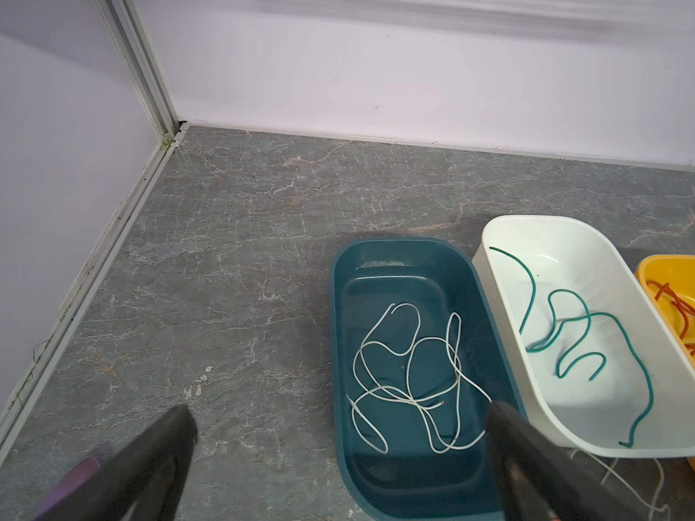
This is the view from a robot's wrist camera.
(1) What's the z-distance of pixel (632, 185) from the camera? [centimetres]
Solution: 54.4 cm
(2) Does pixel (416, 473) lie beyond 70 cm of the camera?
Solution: no
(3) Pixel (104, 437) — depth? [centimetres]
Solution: 27.5 cm
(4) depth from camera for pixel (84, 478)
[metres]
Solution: 0.247 m
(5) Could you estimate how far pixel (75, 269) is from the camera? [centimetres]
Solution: 39.4 cm
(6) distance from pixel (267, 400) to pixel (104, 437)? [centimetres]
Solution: 15.7 cm
